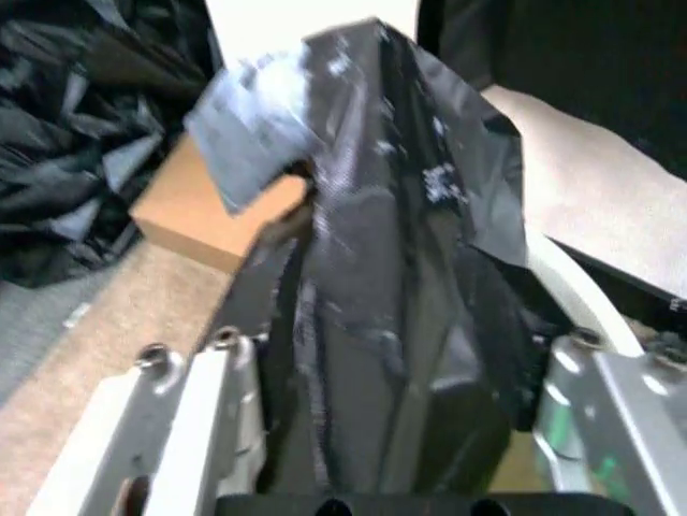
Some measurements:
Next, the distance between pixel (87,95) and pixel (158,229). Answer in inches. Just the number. 7.9
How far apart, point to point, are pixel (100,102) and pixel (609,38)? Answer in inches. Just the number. 27.3
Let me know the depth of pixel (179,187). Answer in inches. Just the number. 24.3
